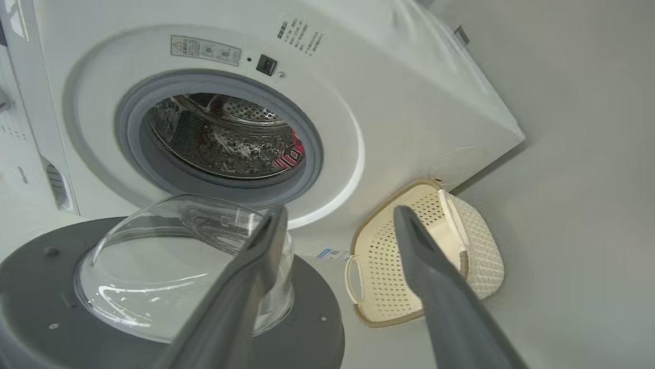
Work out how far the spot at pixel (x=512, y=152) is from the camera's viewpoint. 19.6 inches
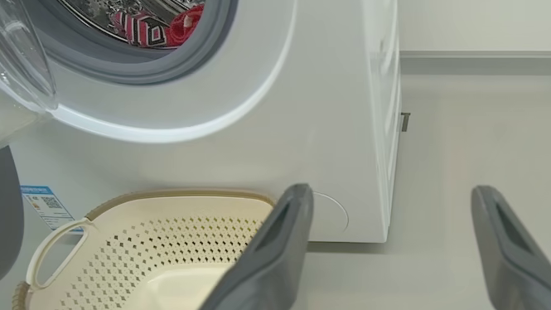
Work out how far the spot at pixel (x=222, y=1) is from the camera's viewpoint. 17.4 inches
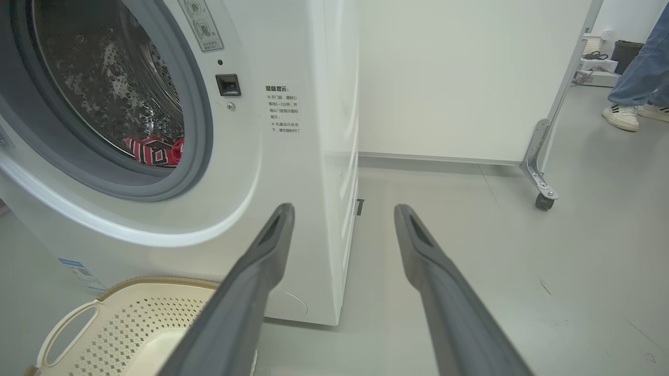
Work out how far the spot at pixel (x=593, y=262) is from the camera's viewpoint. 23.0 inches
